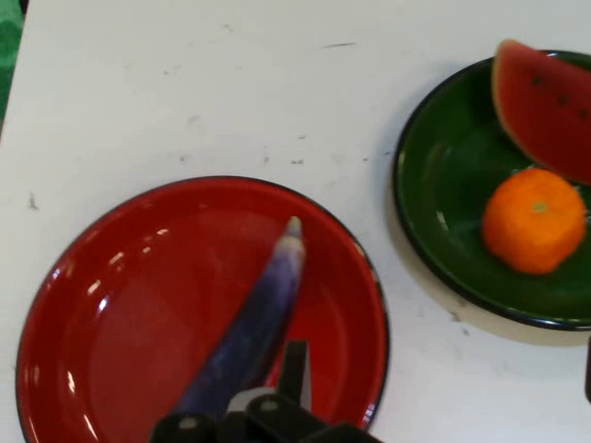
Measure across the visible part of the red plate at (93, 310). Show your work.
Physical span: about 24.2 cm
Edge pixels: (16, 377), (376, 275)
Apparent span = sqrt((376 - 16)^2 + (377 - 275)^2) = 374 px
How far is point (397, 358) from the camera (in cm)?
41.9
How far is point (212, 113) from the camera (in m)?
0.527
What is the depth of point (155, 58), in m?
0.562
